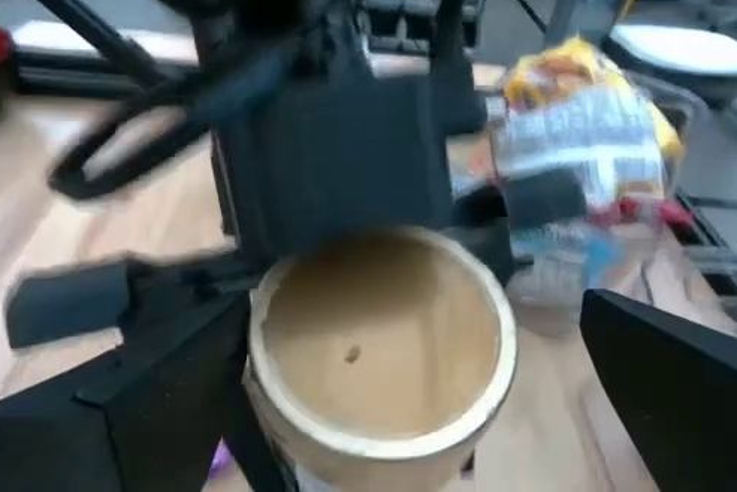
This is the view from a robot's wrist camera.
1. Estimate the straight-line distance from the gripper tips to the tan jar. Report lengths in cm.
1.1 centimeters
